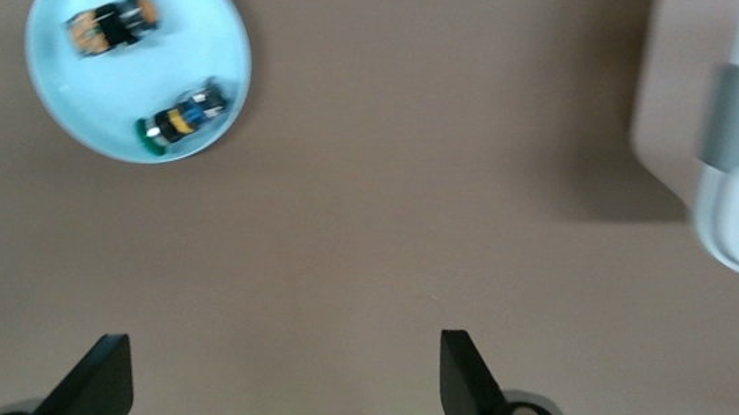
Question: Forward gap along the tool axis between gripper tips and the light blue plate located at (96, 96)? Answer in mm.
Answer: 313 millimetres

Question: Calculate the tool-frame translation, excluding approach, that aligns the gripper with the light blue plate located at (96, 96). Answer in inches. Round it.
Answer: Left 8 inches, then up 3 inches

